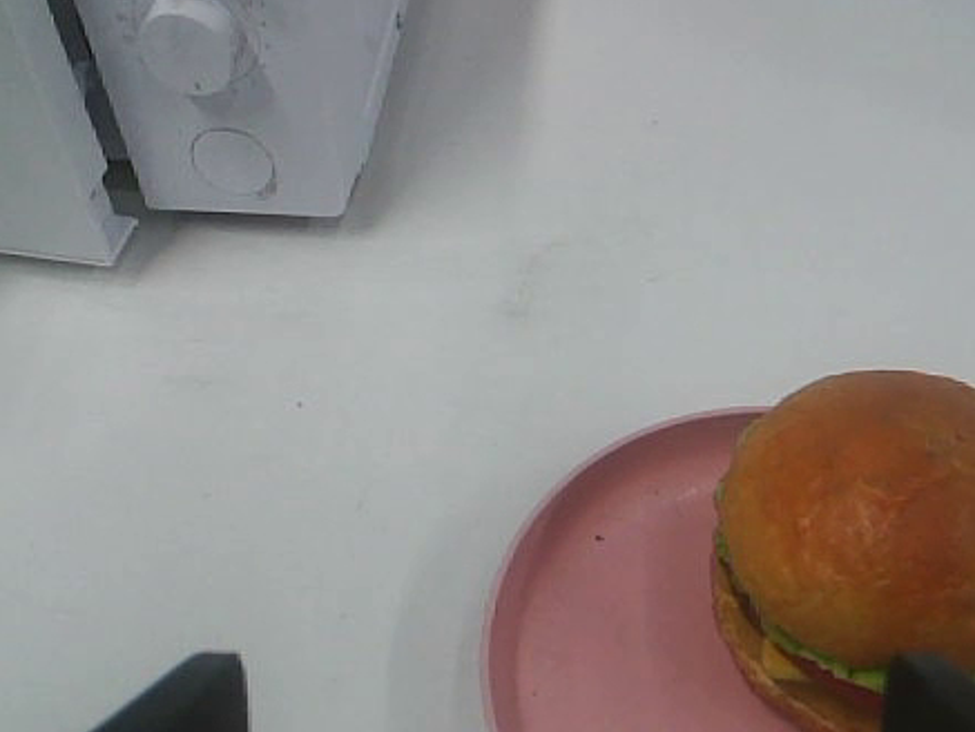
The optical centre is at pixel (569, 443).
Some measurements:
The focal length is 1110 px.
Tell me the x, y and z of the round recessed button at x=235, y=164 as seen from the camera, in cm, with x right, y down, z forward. (-14.7, -12.1, 49.3)
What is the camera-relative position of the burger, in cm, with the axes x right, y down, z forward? (8.6, 2.2, 29.5)
